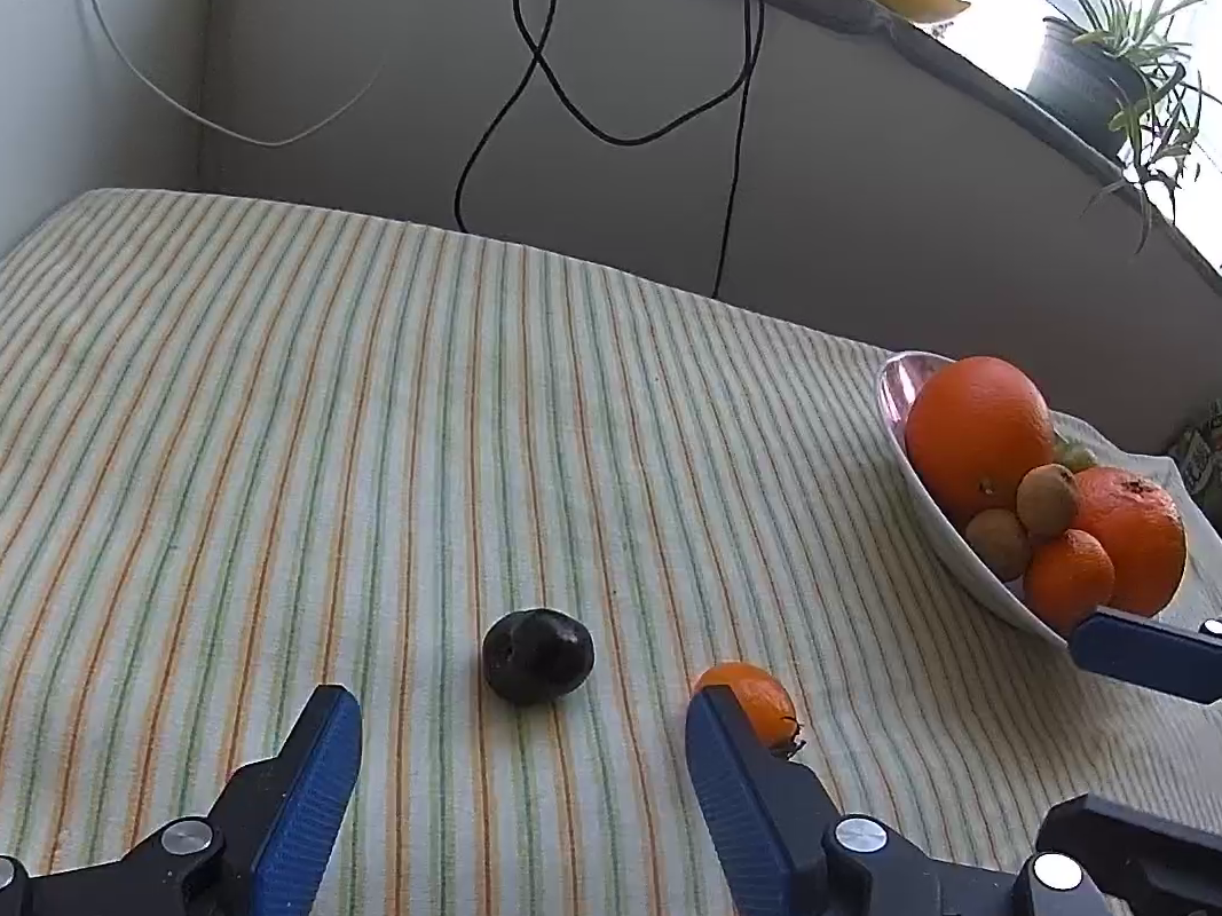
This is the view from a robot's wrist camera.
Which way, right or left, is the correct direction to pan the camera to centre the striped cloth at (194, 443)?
left
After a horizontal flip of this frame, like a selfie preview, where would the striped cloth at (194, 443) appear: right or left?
right
